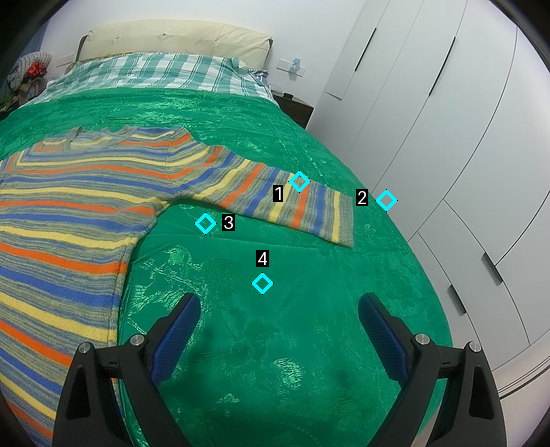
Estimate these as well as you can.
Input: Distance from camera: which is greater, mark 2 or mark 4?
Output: Mark 2.
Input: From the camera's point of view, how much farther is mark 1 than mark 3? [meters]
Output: 0.106 metres.
